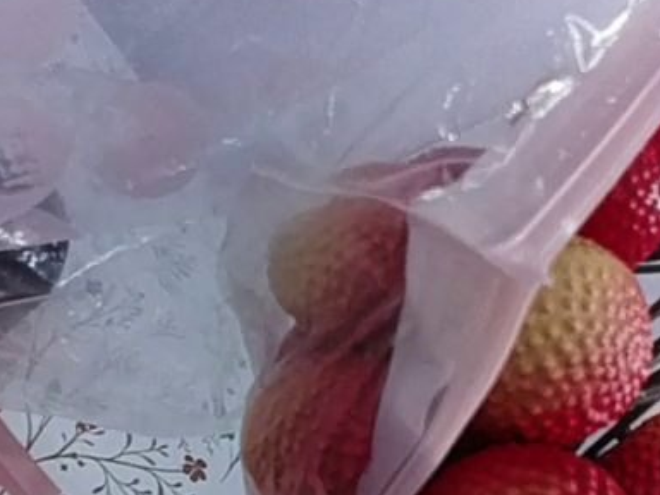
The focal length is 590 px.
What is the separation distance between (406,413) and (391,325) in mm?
15

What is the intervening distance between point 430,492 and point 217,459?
296mm

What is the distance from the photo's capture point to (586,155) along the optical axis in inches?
2.73

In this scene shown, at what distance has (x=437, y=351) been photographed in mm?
73

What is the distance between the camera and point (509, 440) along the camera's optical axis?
7.9 centimetres

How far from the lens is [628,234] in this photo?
3.72 inches

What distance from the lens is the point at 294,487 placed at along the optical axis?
8.9cm

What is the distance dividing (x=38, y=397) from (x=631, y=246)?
0.28 meters

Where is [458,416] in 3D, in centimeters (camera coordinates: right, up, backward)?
(1.6, -2.1, -7.1)

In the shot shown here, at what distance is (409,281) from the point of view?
7.6 cm

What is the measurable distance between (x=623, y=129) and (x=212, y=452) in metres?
0.33

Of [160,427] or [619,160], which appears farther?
[160,427]

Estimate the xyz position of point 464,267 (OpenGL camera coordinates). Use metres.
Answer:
(0.016, -0.002, -0.070)

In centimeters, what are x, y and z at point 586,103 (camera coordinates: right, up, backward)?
(3.5, 2.0, -7.4)

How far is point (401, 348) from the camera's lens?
0.08 m

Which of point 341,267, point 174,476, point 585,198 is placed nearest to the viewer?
point 585,198

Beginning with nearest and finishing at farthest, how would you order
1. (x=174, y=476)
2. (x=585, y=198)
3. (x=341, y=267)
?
(x=585, y=198), (x=341, y=267), (x=174, y=476)

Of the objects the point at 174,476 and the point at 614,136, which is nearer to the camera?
the point at 614,136

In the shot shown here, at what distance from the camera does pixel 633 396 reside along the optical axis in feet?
0.26

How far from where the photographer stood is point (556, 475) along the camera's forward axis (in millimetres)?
70

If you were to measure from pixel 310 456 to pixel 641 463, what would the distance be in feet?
0.18

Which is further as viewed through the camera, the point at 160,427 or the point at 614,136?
the point at 160,427

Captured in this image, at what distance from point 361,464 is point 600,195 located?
1.98 inches
